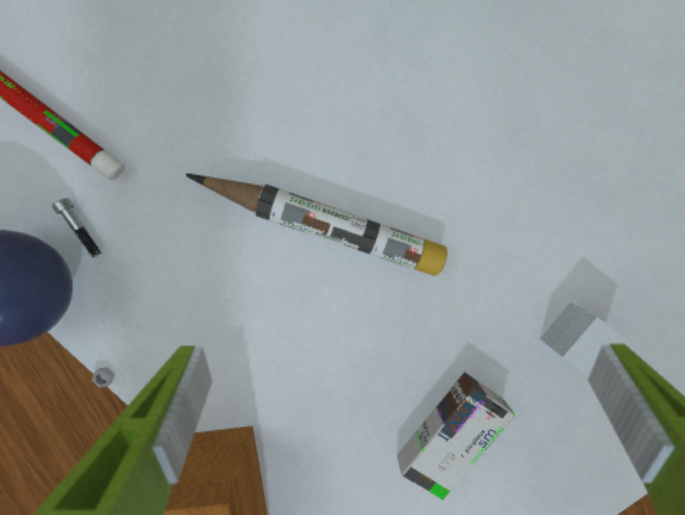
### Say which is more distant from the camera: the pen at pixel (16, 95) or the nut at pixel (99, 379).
the nut

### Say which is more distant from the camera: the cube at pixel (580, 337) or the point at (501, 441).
the point at (501, 441)

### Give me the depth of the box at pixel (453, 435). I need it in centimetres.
approx. 25.5 centimetres

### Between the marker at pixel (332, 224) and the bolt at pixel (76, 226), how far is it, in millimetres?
approx. 134 millimetres

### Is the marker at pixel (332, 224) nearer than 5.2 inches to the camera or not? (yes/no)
no

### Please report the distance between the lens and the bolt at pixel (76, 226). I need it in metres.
approx. 0.242 metres

